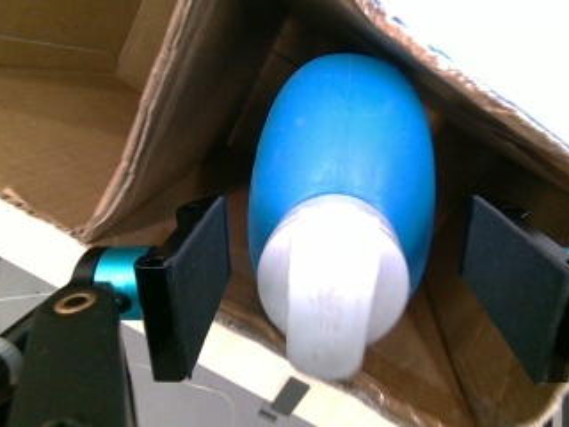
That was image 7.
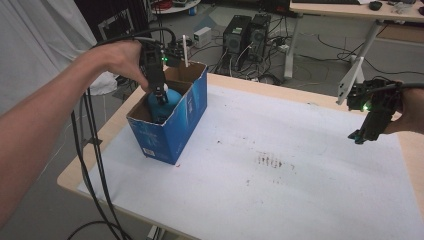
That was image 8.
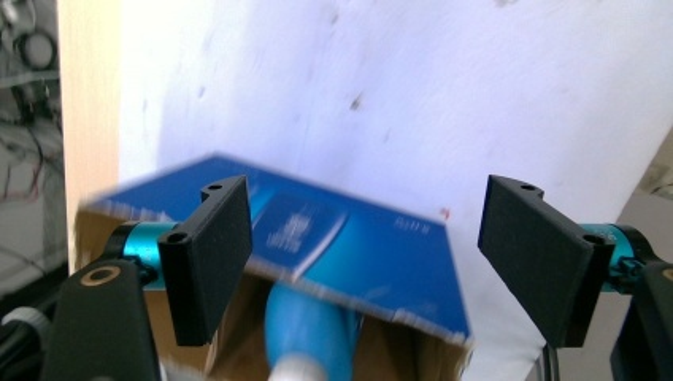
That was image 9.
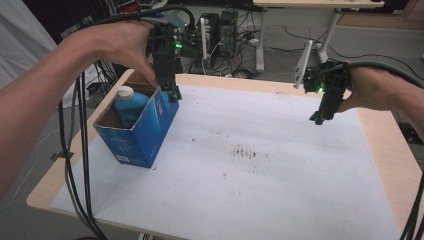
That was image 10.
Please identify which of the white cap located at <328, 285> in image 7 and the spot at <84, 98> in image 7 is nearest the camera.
the white cap located at <328, 285> in image 7

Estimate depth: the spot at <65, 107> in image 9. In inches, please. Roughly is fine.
15 inches

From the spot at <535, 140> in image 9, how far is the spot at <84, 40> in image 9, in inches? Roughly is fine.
18 inches

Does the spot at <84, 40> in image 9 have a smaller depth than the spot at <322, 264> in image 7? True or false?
false

